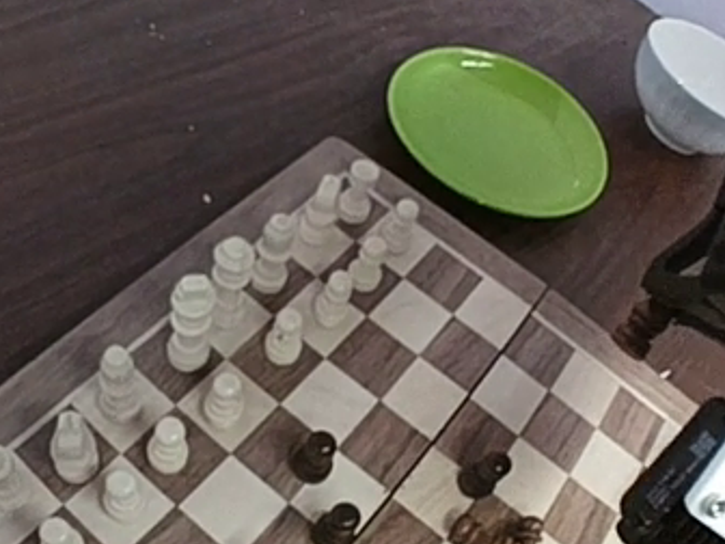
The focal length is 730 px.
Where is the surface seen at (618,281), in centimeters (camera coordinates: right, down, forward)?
(15.4, 0.7, 42.2)

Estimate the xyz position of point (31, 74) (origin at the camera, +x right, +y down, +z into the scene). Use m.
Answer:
(-0.202, -0.119, 0.400)

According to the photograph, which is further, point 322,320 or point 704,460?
point 322,320

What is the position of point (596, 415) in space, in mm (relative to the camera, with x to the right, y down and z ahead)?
(111, 69, 330)

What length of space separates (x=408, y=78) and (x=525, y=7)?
197 mm

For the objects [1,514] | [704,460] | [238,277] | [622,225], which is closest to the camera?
[704,460]

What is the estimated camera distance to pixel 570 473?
309 millimetres

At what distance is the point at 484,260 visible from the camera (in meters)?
0.368

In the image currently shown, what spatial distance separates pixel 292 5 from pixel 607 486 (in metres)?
0.384

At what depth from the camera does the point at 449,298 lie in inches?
13.73

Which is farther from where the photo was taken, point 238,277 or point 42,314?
point 42,314

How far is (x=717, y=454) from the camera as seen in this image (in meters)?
0.184

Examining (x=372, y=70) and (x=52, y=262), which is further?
(x=372, y=70)

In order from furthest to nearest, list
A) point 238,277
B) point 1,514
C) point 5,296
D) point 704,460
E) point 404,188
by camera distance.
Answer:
1. point 404,188
2. point 5,296
3. point 238,277
4. point 1,514
5. point 704,460

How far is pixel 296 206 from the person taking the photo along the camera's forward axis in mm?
358

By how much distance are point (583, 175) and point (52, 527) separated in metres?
0.366

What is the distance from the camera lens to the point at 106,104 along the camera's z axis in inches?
15.78

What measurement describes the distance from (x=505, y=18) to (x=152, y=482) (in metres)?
0.462

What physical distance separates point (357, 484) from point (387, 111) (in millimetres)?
256

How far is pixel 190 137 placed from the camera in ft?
1.321

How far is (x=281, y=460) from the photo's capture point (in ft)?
0.921

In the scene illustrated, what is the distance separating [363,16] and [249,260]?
11.90 inches

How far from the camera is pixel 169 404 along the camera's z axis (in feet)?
0.927
